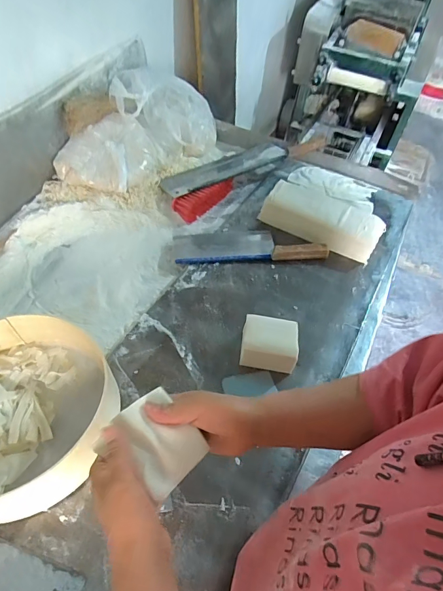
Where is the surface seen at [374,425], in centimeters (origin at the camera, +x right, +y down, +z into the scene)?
(15.4, 13.6, 36.0)

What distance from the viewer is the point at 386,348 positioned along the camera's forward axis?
155.7 cm

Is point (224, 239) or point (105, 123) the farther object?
point (105, 123)

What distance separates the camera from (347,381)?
398 millimetres

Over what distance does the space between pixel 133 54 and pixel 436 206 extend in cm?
184.4

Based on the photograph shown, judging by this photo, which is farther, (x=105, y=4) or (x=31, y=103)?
(x=105, y=4)

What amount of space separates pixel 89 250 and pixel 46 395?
1.159 feet

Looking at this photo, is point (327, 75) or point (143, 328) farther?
point (327, 75)

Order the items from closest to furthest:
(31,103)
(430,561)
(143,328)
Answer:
(430,561) < (143,328) < (31,103)

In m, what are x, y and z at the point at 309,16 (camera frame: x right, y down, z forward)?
(0.351, -1.076, 1.748)

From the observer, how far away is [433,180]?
238.9cm

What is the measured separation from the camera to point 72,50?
2.982 ft

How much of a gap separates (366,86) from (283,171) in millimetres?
1021

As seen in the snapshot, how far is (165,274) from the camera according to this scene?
0.78m

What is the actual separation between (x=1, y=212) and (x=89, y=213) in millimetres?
170

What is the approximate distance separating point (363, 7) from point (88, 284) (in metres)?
1.70

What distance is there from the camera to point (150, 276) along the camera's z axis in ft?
2.53

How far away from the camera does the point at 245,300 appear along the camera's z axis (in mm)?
715

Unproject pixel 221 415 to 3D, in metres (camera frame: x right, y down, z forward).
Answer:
(-0.001, 0.126, 0.362)

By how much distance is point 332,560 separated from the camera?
0.716 ft

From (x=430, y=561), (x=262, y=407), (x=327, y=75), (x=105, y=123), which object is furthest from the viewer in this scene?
(x=327, y=75)

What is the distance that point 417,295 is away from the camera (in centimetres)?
181.2

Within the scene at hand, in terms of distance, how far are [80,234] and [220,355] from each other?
429mm
